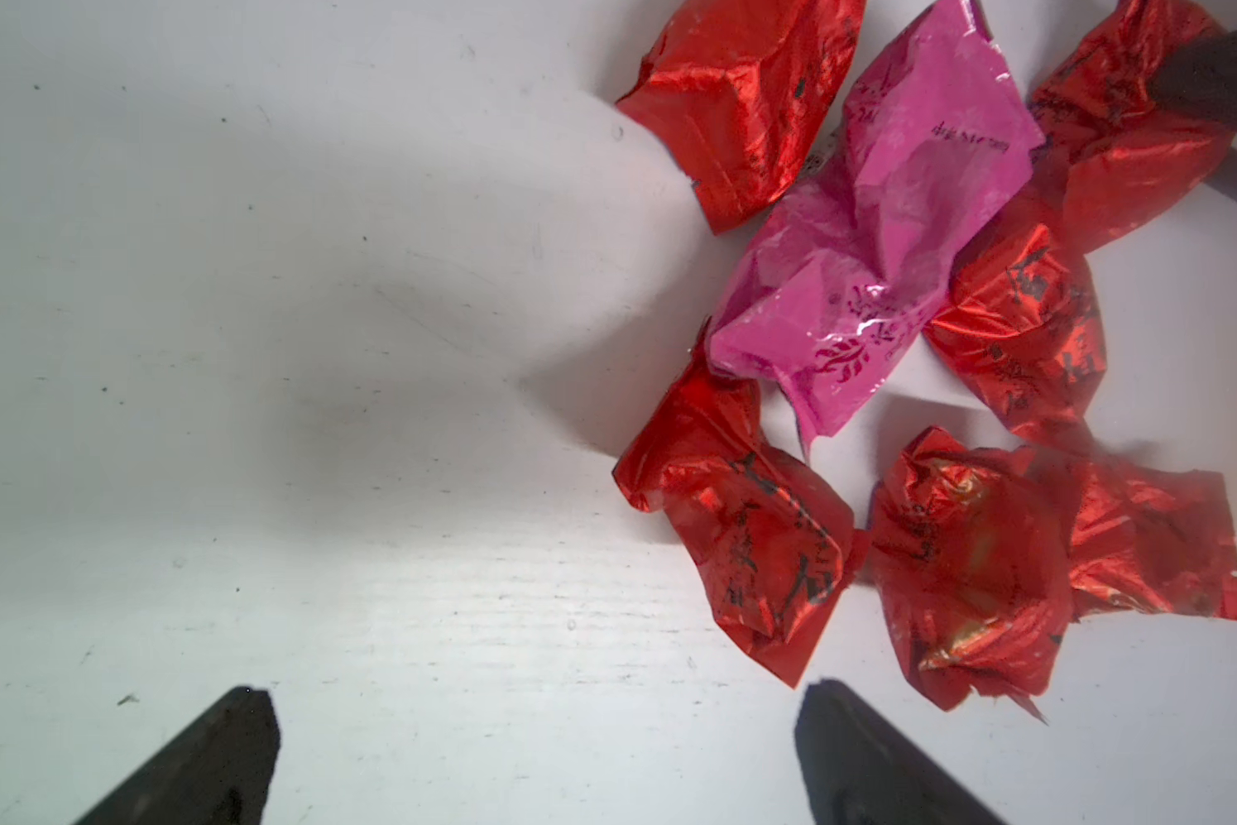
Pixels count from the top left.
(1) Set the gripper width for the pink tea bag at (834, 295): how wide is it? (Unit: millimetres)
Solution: 48 mm, roughly.
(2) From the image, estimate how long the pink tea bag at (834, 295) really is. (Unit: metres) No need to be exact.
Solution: 0.11 m end to end.
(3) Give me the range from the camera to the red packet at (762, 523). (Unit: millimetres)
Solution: 149 mm, roughly.
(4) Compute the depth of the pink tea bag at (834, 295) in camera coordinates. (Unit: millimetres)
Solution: Estimated at 143 mm.
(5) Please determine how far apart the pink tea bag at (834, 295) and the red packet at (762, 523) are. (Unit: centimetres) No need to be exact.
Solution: It comes to 6 cm.
